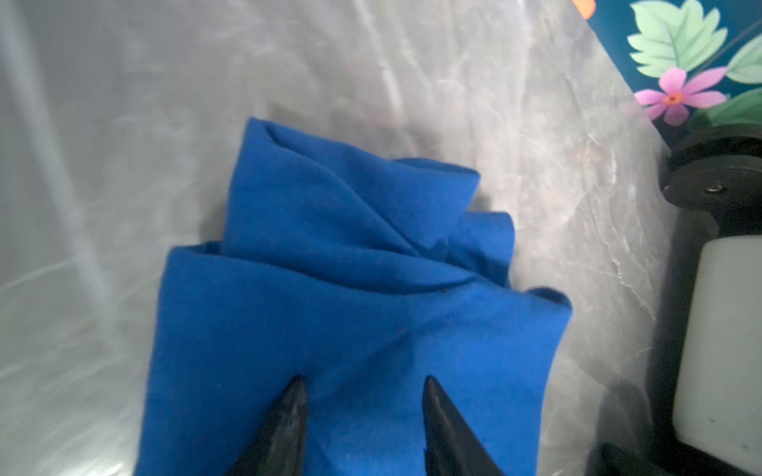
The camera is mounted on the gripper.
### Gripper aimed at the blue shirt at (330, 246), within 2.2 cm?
Nope.

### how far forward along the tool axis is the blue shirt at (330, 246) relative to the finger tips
3.8 cm.

